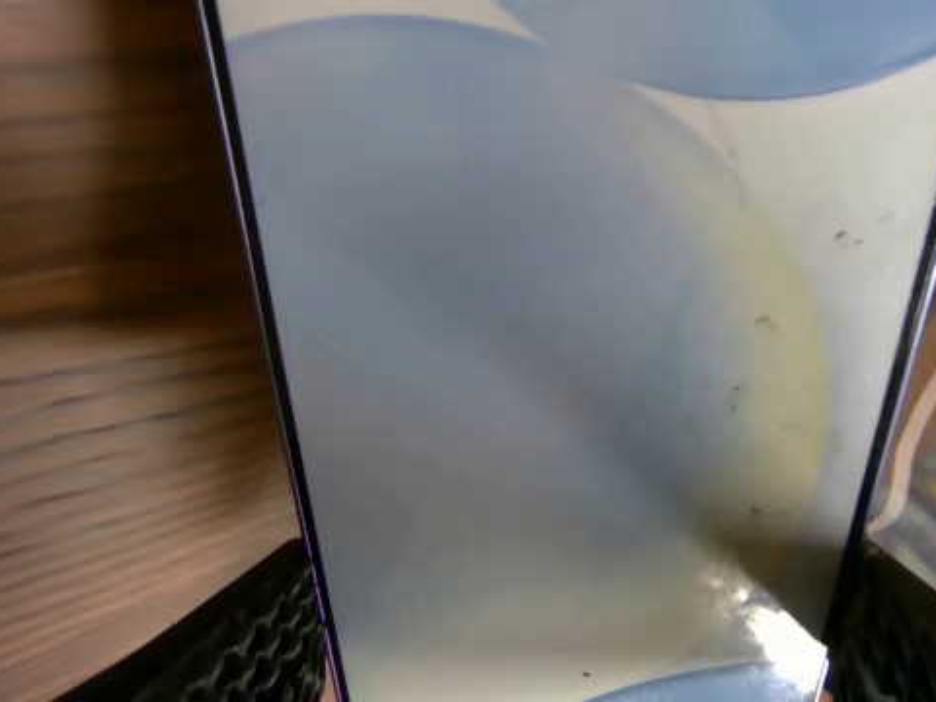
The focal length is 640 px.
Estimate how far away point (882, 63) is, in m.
0.06
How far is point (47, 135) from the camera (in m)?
0.08
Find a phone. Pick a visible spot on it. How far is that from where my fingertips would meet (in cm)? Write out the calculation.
Where the fingertips would meet: at (546, 576), depth: about 9.5 cm
Phone: at (597, 203), depth: about 6.9 cm
Ahead = object depth - fingertip depth = 6.9 - 9.5 = -2.6 cm
Right of the fingertips: about 0.6 cm
Down from the fingertips: about -5.0 cm
Total distance = sqrt(ahead^2 + right^2 + down^2) = sqrt((-2.6)^2 + 0.6^2 + (-5.0)^2) = 5.7 cm
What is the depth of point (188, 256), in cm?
9.9
